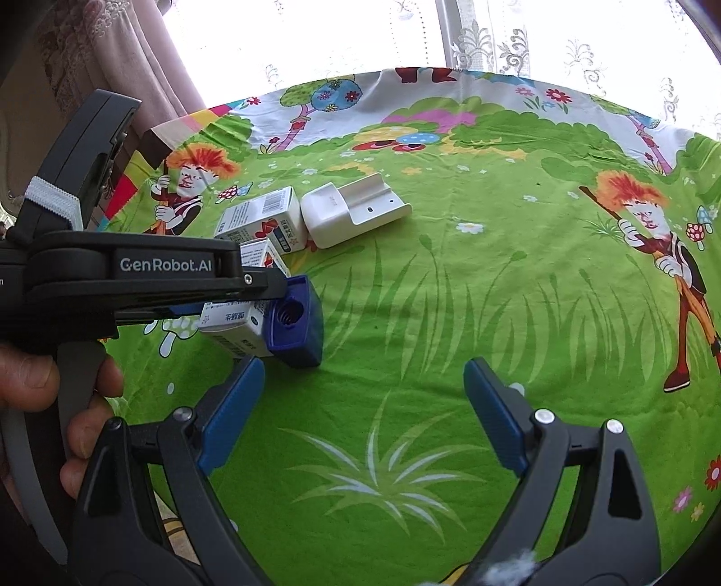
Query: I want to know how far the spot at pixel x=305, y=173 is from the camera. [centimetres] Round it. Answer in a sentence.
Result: The spot at pixel x=305, y=173 sits 31 centimetres from the camera.
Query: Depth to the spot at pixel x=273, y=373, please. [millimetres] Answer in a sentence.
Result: The spot at pixel x=273, y=373 appears at a camera distance of 159 millimetres.
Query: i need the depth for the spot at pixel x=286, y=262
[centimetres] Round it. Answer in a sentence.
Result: Looking through the camera, the spot at pixel x=286, y=262 is about 22 centimetres away.
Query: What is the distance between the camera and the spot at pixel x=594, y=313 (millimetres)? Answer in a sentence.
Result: The spot at pixel x=594, y=313 has a depth from the camera of 132 millimetres.
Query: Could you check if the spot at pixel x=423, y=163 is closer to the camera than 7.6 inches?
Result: No
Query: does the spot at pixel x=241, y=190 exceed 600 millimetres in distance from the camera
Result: No
